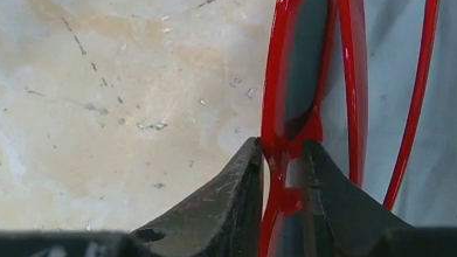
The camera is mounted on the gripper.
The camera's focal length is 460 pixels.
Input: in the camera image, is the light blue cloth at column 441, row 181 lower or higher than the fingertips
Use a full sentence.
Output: The light blue cloth at column 441, row 181 is lower in the camera image.
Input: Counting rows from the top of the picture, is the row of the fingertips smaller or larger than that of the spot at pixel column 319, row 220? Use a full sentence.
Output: The row number is smaller for the fingertips.
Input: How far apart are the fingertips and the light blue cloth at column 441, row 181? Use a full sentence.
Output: Right now, the light blue cloth at column 441, row 181 is 6.3 centimeters from the gripper tips.
